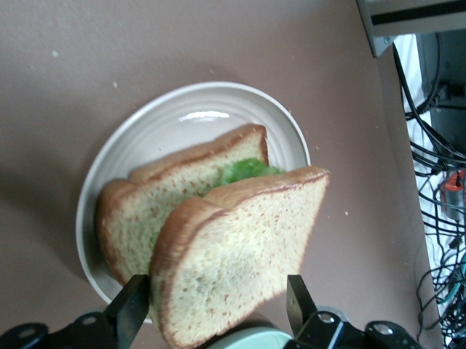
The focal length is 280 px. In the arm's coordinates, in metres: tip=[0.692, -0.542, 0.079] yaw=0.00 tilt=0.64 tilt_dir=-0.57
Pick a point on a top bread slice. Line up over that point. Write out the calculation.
Top bread slice: at (135, 205)
Where the gripper would land: (217, 284)
Error right in the image ~ -0.027 m
Error up in the image ~ 0.036 m
Image right, in the arm's axes = (cos(yaw), sin(yaw)) = (cos(0.00), sin(0.00)) = (1.000, 0.000)
Image up, in the arm's axes = (-sin(yaw), cos(yaw)) = (0.000, 1.000)
Move = error right * image right + error up * image up = -0.027 * (1.000, 0.000) + 0.036 * (0.000, 1.000) = (-0.027, 0.036) m
New position = tip + move = (0.692, -0.542) + (-0.027, 0.036) = (0.665, -0.506) m
Length of the move = sqrt((-0.027)**2 + 0.036**2) = 0.045 m
Lined up already (within 0.02 m)? 0.045 >= 0.02, so no
